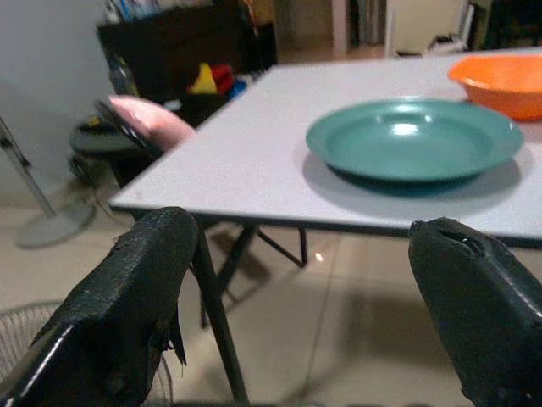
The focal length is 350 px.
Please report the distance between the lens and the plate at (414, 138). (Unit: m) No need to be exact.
0.45 m.
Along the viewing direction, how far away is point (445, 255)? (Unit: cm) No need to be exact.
8 cm.
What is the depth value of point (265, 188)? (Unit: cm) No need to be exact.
43 cm.
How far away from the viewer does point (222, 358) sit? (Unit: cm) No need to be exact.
73 cm.
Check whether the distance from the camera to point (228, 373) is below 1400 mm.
Yes.
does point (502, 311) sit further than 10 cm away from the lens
No.
